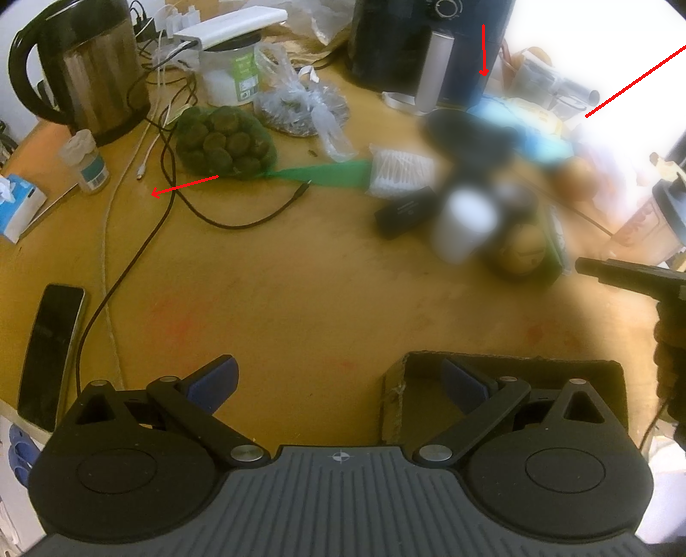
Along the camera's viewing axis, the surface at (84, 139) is 245 millimeters out.
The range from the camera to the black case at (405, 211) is 295 millimeters.
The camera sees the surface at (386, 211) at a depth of 300 millimeters.
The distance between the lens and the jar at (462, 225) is 256 millimeters.
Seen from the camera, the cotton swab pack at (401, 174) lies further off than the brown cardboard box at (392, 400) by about 128 millimeters.
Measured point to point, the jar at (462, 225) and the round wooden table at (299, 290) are 149 millimeters apart.
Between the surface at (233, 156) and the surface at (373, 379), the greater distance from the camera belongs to the surface at (233, 156).
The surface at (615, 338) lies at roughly 292 millimeters from the camera.
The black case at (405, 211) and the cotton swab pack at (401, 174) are 54 millimeters apart.
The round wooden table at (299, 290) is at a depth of 273 millimeters.
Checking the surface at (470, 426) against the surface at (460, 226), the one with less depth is the surface at (470, 426).
